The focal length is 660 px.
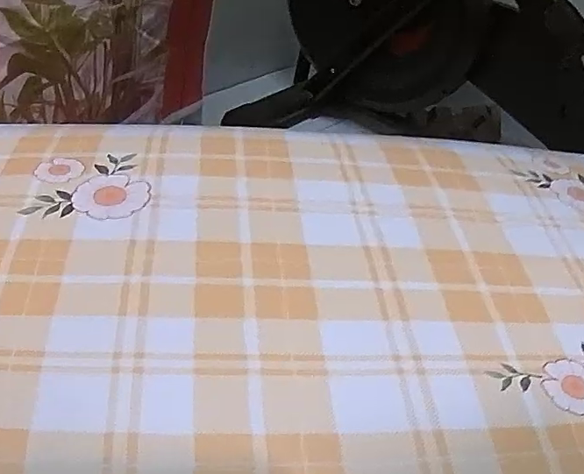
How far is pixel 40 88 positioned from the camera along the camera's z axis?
72.2cm

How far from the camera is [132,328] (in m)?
0.242

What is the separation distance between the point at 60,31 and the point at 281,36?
90.2 centimetres

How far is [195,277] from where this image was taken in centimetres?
26.9

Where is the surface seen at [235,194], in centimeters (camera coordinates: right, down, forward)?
(-2.8, -2.1, 32.2)

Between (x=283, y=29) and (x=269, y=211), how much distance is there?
132.5 centimetres

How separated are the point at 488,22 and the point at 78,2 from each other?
2.467ft

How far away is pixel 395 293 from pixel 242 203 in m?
0.088

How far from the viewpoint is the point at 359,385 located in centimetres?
23.2

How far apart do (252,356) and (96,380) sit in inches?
2.26

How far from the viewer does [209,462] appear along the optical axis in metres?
0.199

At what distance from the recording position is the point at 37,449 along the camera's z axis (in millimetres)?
193

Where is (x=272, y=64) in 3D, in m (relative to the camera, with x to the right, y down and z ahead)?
(-0.049, -0.428, 1.578)

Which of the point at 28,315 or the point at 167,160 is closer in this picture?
the point at 28,315

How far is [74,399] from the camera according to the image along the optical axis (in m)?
0.212

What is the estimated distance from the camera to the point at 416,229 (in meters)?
0.314

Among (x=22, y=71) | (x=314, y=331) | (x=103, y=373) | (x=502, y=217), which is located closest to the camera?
(x=103, y=373)

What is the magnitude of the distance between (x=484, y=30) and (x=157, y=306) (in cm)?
106.7

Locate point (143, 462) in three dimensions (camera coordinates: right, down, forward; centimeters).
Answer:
(-4.8, 7.0, 19.6)

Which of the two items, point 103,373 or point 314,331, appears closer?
point 103,373

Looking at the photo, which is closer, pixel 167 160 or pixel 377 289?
pixel 377 289

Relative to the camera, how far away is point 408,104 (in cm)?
132.0

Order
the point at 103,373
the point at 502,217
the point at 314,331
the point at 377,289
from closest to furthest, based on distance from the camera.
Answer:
1. the point at 103,373
2. the point at 314,331
3. the point at 377,289
4. the point at 502,217
